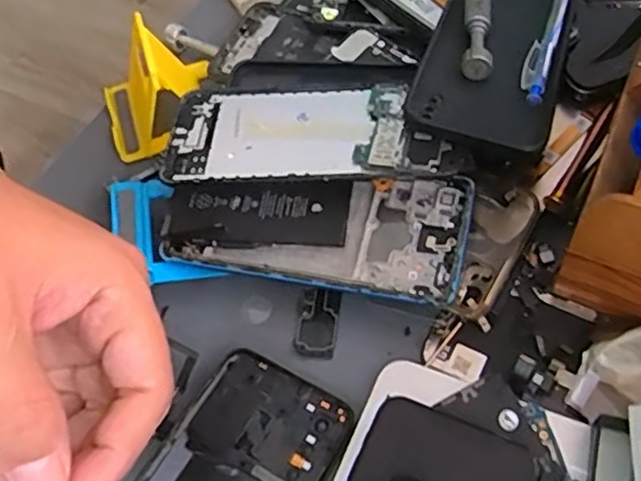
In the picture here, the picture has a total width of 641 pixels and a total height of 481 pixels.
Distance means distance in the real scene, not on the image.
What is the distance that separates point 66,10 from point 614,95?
162.7 cm

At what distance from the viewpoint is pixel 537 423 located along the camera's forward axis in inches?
11.64

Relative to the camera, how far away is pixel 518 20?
1.241ft

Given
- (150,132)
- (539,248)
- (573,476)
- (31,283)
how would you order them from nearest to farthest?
(31,283)
(573,476)
(539,248)
(150,132)

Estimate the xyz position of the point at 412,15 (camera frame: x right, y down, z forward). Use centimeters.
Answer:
(6.1, -15.0, 41.7)

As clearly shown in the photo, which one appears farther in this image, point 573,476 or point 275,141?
point 275,141

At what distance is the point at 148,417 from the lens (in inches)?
9.75

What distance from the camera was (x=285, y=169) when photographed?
0.35 meters

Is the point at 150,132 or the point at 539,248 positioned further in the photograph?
the point at 150,132

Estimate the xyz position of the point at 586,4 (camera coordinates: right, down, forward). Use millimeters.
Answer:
(189, -168, 433)

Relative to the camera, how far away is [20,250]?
23.3 cm

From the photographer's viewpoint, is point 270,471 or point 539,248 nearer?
point 270,471

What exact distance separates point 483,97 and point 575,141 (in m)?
0.06

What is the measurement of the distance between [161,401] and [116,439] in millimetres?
19

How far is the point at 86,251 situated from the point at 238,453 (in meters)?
0.13

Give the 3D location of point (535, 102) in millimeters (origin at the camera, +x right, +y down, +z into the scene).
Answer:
(119, -77, 345)

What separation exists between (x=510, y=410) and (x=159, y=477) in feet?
0.55

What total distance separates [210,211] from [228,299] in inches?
1.95

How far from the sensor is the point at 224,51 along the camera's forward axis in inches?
18.04

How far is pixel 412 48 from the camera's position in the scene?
0.41m

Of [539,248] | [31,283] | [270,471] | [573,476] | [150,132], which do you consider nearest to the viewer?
[31,283]

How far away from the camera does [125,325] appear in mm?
245

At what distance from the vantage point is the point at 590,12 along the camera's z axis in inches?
17.01
